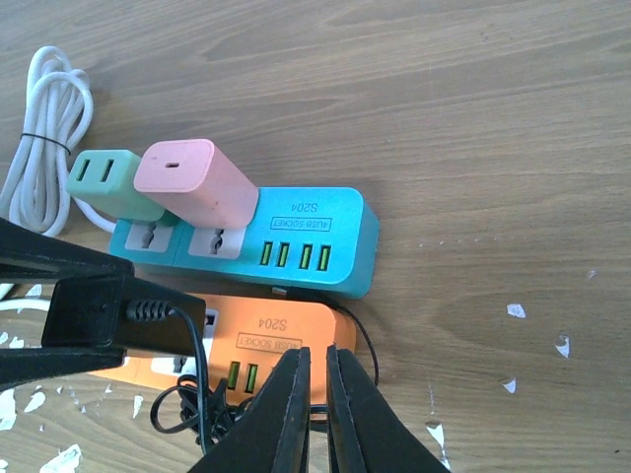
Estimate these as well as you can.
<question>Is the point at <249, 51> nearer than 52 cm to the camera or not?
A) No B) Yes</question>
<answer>B</answer>
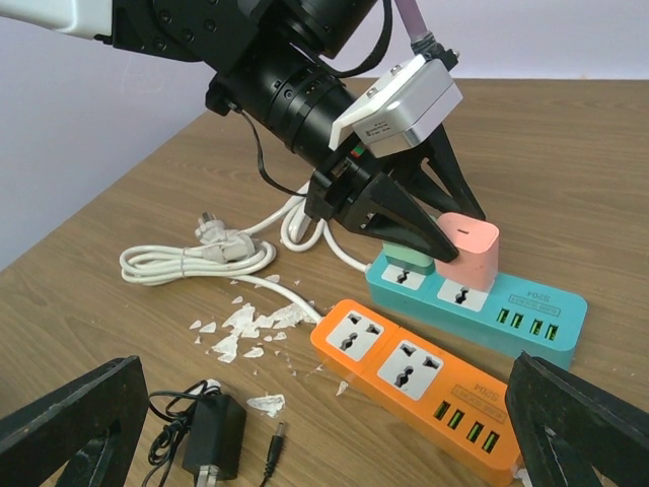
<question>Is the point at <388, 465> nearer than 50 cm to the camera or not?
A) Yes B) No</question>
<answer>A</answer>
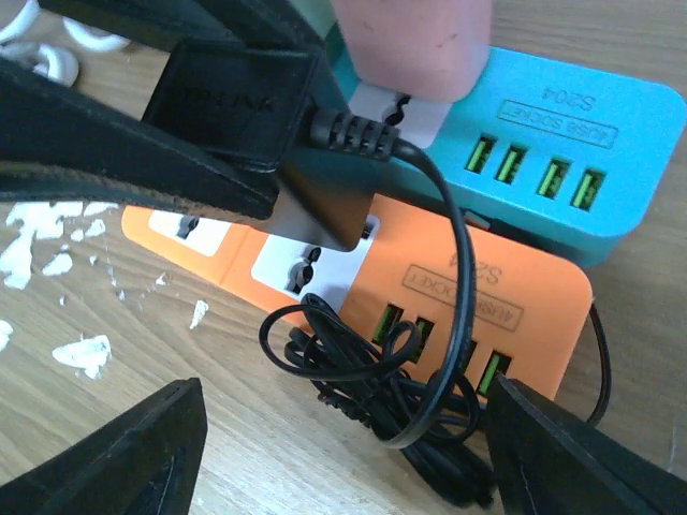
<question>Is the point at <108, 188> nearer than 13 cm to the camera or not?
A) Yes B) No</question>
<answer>A</answer>
